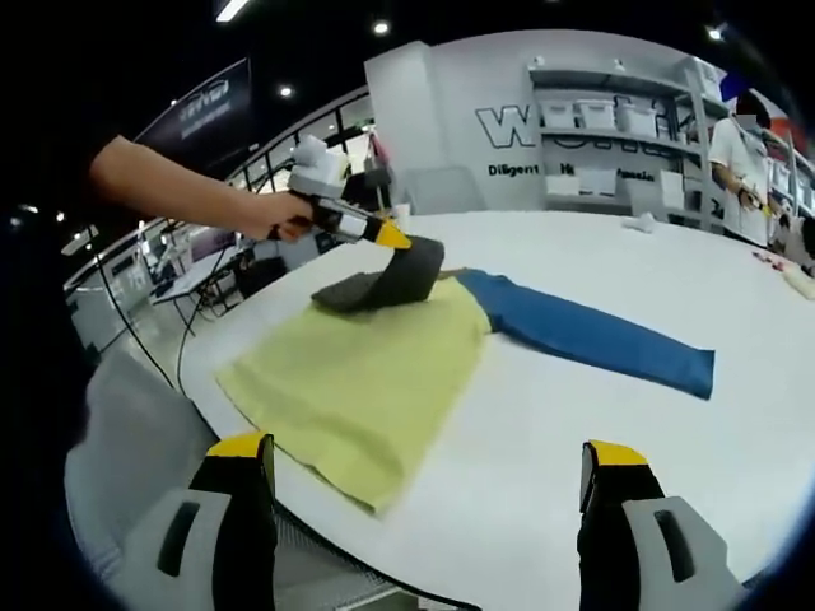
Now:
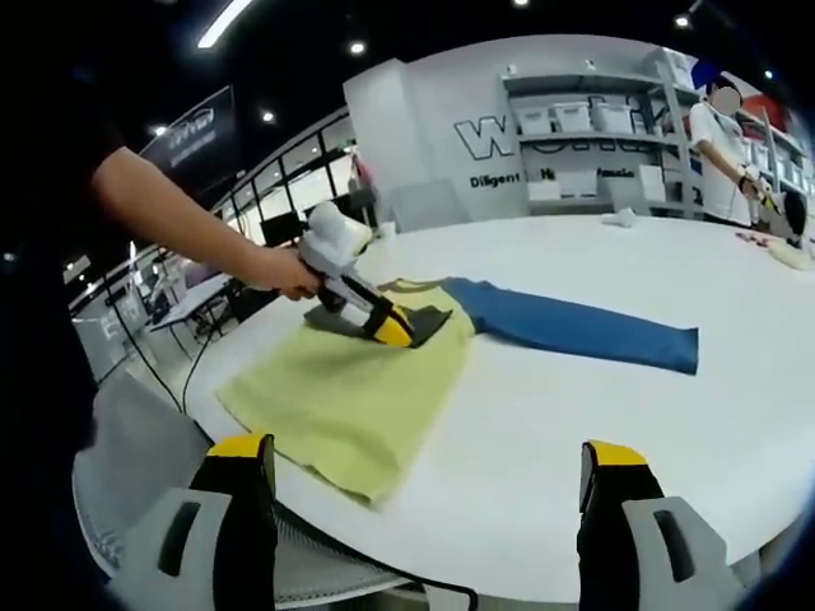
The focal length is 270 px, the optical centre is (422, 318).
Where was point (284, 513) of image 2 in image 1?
[284, 513]
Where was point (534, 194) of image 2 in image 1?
[552, 187]
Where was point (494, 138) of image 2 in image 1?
[516, 127]
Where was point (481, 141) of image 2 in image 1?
[502, 130]
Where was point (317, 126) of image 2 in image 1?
[336, 104]
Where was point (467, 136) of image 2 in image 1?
[488, 124]
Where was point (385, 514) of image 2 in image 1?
[389, 524]
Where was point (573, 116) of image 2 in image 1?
[598, 114]
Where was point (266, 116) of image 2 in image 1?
[284, 91]
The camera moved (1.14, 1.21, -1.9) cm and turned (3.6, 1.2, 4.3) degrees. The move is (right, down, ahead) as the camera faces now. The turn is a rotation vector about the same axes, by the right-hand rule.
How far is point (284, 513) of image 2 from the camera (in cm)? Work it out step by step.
Match in image 1: (284, 513)
Lens distortion: too large to triangulate
Depth by eye ≈ 16.6 cm
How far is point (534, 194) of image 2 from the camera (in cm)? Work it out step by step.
Match in image 1: (552, 187)
Lens distortion: too large to triangulate
Depth by eye ≈ 186.7 cm
